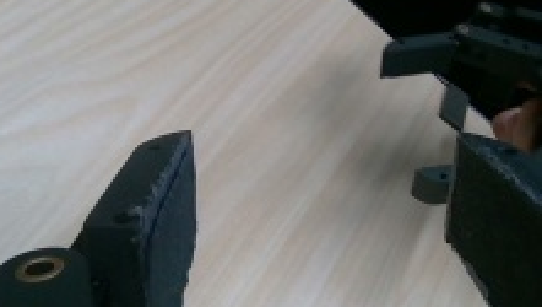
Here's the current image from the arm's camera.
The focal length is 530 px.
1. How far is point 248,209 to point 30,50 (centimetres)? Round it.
Roughly 13 centimetres.
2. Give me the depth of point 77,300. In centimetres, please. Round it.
Roughly 6 centimetres.
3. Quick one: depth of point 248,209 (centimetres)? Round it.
Roughly 27 centimetres.
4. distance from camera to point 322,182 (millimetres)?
Roughly 299 millimetres.
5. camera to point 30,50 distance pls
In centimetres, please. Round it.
Roughly 26 centimetres.
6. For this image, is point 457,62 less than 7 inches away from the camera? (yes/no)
No.
